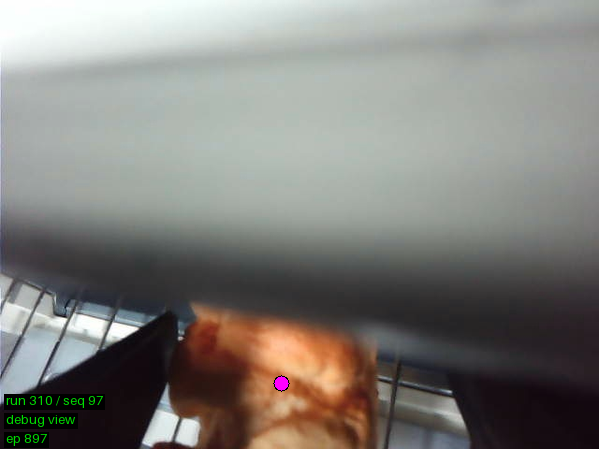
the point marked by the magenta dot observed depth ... 0.094 m.
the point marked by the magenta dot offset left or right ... 0.007 m left.
